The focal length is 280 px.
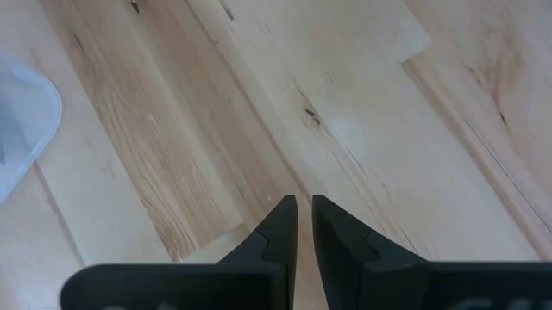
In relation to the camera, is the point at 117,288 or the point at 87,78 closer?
the point at 117,288

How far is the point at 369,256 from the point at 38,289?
18.1 centimetres

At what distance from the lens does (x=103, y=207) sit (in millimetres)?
151

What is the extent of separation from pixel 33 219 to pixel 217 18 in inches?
5.98

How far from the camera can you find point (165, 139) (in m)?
0.152

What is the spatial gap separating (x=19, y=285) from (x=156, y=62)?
0.143 metres

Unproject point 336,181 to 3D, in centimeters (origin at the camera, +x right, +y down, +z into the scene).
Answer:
(3.0, 1.2, 14.1)

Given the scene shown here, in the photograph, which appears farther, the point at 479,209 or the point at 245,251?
the point at 479,209

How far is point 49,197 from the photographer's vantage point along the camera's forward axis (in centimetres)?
15.5

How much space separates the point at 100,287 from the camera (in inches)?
1.38

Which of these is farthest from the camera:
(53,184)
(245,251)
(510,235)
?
(53,184)

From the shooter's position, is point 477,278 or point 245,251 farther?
point 245,251

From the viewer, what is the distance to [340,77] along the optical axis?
146 mm

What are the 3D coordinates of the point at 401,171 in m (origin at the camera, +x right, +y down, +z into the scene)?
(0.062, 0.007, 0.138)

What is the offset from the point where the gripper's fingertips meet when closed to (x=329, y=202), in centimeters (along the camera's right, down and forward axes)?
(0.8, -0.3, -1.2)

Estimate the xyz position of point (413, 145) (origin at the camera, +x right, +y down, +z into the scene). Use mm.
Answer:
(68, -6, 139)

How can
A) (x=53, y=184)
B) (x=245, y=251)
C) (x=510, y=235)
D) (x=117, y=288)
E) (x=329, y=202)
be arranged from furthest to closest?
(x=53, y=184)
(x=510, y=235)
(x=329, y=202)
(x=245, y=251)
(x=117, y=288)

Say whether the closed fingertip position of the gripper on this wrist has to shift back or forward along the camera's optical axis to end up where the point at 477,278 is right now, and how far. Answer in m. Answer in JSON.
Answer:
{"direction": "back", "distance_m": 0.074}

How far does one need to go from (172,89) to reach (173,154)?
36 mm

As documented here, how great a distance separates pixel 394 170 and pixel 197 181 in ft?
0.330

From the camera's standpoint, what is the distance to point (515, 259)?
0.424ft

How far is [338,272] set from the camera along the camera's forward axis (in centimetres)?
7.6

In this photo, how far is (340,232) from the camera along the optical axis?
2.90 inches

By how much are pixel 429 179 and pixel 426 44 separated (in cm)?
7.0

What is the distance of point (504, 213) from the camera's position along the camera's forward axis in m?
0.132

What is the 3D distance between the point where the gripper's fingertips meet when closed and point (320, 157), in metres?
0.040

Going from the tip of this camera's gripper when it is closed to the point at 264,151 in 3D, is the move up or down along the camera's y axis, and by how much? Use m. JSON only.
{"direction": "up", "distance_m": 0.022}
